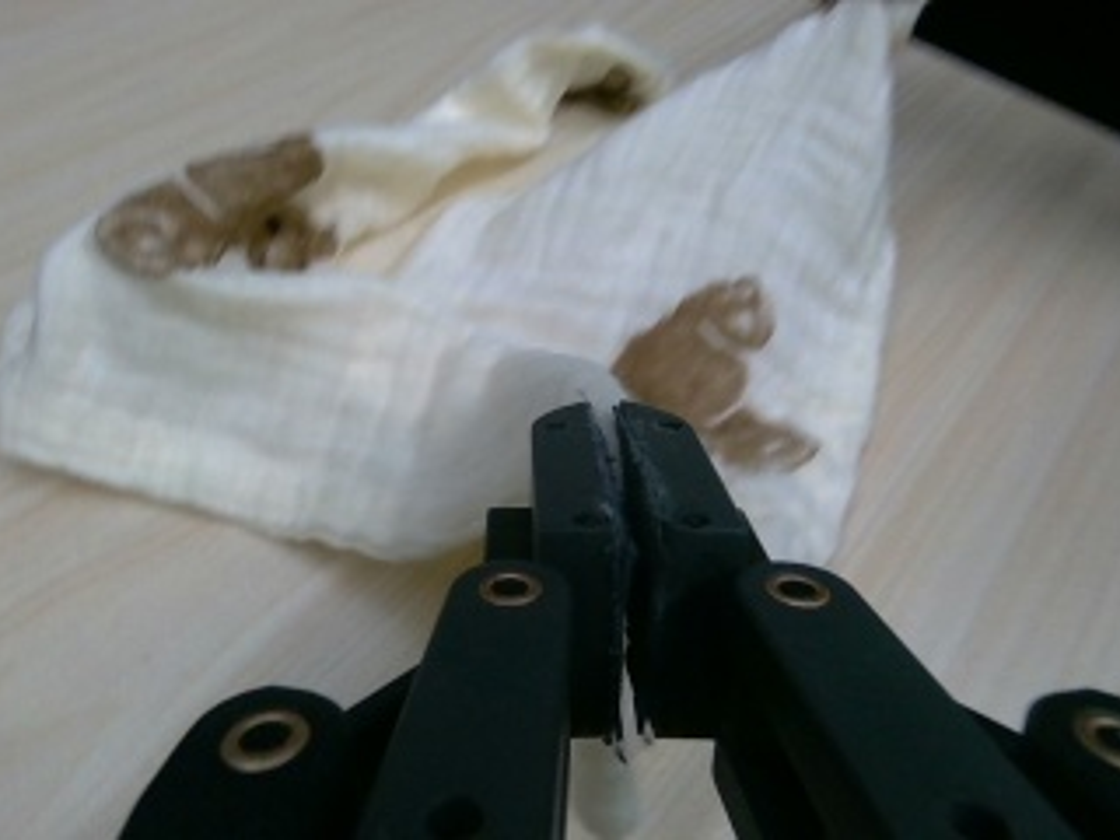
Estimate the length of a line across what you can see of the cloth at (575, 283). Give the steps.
True span ≈ 23.2 cm
Opposite edges: (40, 283), (890, 283)
Span in the image = 890 - 40 = 850 px
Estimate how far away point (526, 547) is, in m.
0.09
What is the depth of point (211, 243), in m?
0.18
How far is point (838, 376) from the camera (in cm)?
21.5
